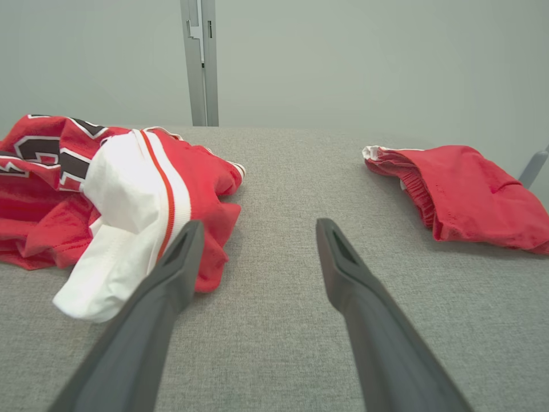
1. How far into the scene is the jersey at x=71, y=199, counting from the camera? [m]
0.19m
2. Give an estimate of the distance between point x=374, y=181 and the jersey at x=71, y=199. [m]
0.30m
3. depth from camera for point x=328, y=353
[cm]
18cm
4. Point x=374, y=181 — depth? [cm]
34cm
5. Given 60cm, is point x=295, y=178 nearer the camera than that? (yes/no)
Yes
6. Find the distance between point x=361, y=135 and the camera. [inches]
17in
